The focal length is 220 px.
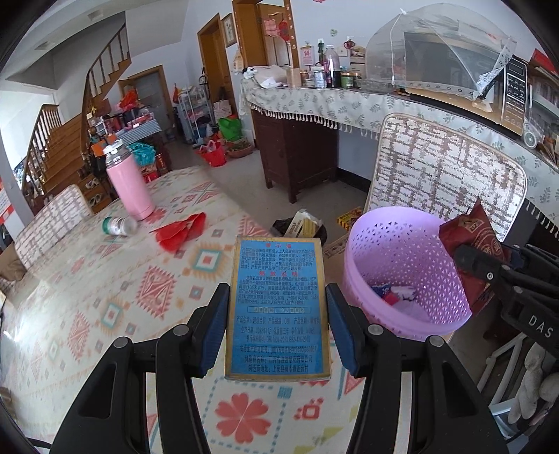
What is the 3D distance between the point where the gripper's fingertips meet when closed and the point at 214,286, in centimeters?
16.2

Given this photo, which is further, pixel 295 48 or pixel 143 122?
pixel 143 122

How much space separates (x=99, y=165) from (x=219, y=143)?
154.9cm

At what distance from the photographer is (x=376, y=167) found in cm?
53.4

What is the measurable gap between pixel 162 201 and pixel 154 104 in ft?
15.763

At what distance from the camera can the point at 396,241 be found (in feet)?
1.111

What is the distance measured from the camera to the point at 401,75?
55.9 centimetres

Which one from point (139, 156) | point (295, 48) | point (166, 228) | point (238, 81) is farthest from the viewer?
point (238, 81)

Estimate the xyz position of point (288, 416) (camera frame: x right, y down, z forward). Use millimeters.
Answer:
(9, 165, 140)

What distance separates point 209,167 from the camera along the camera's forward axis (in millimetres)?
2514

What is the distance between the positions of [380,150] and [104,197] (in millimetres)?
3114

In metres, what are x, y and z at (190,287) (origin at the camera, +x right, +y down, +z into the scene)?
(-0.119, 0.074, 0.267)

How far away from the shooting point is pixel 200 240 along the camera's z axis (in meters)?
0.337

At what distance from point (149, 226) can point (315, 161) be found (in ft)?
4.722

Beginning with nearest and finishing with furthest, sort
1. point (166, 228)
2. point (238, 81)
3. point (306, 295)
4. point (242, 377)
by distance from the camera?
point (242, 377), point (306, 295), point (166, 228), point (238, 81)

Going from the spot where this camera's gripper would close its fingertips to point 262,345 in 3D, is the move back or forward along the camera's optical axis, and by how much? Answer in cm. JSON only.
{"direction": "back", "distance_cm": 3.6}

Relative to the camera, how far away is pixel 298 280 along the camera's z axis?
11.6 cm

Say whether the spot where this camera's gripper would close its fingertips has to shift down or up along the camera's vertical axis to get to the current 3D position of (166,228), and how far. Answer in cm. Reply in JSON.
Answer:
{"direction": "up", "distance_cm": 4.1}

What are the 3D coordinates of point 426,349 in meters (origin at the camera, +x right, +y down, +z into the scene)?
(0.057, 0.045, 0.060)

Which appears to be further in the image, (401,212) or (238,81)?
(238,81)

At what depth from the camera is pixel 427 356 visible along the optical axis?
55mm

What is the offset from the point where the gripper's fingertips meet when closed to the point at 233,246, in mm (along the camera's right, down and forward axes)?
(-67, -14, 185)

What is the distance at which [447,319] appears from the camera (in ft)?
0.784

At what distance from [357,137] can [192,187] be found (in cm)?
139.7

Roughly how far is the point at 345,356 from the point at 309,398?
0.420ft

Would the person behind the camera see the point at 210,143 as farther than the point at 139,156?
Yes

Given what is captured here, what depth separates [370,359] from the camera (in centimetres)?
6.3
